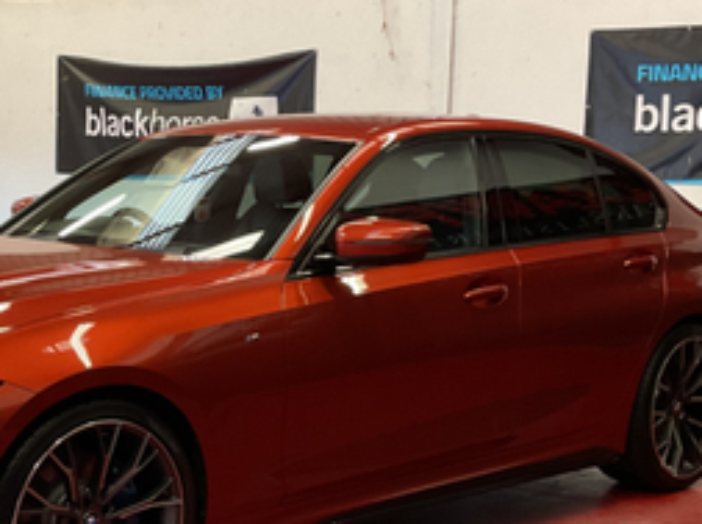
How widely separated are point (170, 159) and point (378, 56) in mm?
5816

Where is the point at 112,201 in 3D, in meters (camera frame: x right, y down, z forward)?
(-0.80, -0.21, 4.24)

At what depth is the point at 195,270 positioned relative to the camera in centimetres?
359

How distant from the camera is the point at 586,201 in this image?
186 inches

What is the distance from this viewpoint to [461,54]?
967cm

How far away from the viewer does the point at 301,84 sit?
403 inches

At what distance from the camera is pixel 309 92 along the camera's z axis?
1021cm

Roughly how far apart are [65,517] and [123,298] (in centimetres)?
59

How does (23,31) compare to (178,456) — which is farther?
(23,31)

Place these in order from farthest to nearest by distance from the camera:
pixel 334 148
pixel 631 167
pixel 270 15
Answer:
pixel 270 15 > pixel 631 167 > pixel 334 148

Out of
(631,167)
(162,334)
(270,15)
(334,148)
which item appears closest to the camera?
(162,334)

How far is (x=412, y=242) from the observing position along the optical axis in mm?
3753

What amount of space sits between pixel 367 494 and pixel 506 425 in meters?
0.63

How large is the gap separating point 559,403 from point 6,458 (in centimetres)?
213

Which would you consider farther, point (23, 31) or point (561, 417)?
point (23, 31)

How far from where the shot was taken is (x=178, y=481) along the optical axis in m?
3.36

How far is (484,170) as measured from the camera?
4.40 meters

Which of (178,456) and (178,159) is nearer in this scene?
(178,456)

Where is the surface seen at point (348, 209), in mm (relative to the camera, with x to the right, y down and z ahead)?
(-13, -157, 3905)

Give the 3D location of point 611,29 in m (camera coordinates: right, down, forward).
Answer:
(1.76, -1.59, 9.24)

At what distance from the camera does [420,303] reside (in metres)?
3.96

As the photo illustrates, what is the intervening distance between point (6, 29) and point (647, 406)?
327 inches

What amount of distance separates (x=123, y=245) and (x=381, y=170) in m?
0.83
